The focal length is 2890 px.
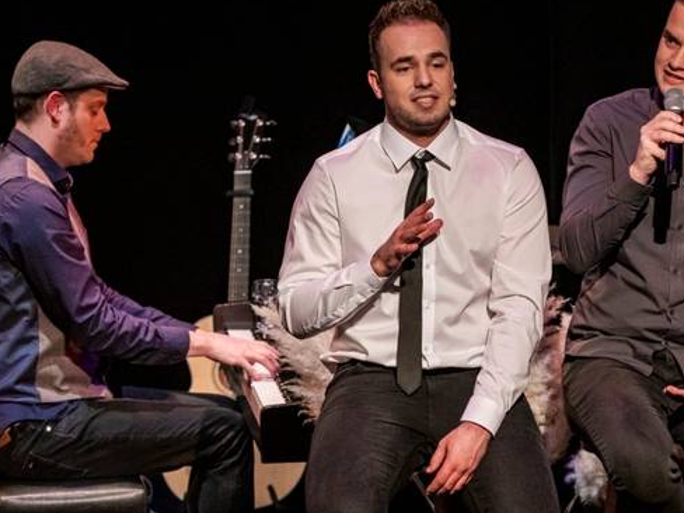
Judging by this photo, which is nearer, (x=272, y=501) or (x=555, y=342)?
(x=555, y=342)

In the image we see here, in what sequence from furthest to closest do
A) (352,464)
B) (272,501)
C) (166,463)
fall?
1. (272,501)
2. (166,463)
3. (352,464)

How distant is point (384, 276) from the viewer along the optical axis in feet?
22.6

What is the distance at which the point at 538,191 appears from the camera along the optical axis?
7555 millimetres

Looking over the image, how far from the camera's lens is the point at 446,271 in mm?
7372

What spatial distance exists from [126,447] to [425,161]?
3.91 ft

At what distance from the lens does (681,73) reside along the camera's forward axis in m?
7.74

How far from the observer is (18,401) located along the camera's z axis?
26.0 feet

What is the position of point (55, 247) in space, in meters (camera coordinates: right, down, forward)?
(-0.77, -0.02, 7.80)

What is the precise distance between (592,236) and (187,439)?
1.31m

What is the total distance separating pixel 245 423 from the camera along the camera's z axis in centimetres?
820

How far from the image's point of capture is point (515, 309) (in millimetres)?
7275

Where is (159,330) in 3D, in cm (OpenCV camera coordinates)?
(-52, 21, 824)

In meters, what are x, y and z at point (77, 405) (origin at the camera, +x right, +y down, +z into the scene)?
(-0.73, 0.41, 8.02)

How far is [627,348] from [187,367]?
14.4ft

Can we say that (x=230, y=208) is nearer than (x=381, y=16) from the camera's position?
No

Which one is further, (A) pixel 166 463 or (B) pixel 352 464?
(A) pixel 166 463

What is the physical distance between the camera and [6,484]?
25.4ft

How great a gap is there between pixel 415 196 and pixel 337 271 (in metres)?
0.27

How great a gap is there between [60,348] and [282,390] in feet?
2.08

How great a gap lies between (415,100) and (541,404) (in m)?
1.06

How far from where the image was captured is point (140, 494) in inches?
308

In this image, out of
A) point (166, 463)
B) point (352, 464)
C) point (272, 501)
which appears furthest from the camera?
point (272, 501)
